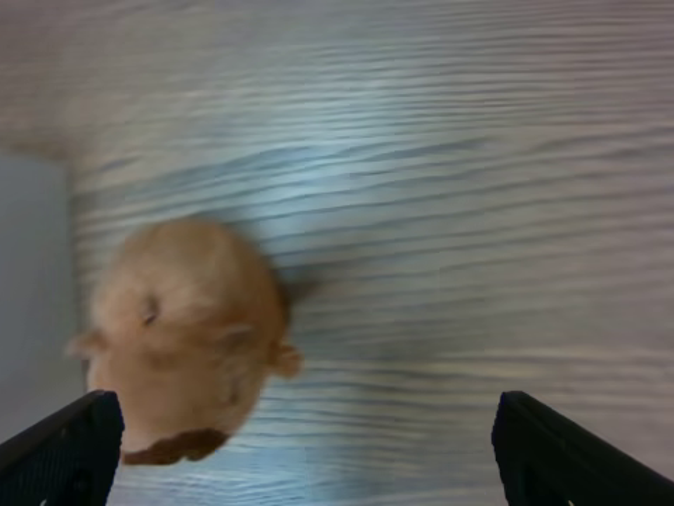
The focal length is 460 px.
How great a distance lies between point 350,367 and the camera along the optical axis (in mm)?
263

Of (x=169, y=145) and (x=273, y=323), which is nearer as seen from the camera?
(x=273, y=323)

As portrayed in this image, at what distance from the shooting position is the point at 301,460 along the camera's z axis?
0.873 ft

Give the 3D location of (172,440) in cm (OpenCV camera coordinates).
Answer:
(-5.9, 6.7, 15.8)

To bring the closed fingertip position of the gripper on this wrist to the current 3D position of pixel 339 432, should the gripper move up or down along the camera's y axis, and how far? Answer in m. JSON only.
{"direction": "down", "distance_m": 0.070}

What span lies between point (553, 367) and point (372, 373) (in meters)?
0.10

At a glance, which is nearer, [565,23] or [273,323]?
[273,323]

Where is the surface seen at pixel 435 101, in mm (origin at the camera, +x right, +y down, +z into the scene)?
(53, -82, 253)

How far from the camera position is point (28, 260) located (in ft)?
0.68

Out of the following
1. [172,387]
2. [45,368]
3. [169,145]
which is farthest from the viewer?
[169,145]

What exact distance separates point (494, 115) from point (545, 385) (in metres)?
0.15

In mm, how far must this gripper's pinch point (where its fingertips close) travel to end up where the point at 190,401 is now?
79

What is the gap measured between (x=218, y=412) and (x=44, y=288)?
126mm

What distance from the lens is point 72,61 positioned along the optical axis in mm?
244

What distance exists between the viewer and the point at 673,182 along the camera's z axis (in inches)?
10.26

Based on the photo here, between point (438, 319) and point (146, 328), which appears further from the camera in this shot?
point (438, 319)

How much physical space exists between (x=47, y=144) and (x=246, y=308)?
0.17 meters

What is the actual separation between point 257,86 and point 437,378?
0.633ft

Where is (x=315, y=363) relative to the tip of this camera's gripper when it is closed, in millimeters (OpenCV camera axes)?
(-5, 29, 167)

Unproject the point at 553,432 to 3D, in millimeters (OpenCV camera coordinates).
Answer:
(35, 29, 77)

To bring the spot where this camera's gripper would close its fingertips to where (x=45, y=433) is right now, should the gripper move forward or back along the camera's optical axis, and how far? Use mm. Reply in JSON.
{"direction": "back", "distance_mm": 26}

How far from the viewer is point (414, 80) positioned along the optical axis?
0.825 ft

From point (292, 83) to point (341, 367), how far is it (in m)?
0.16

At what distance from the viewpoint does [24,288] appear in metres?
0.20

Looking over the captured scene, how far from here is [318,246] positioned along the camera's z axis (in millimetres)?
257

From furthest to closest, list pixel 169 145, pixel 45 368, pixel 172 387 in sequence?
1. pixel 169 145
2. pixel 45 368
3. pixel 172 387

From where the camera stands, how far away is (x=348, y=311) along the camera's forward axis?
0.26 metres
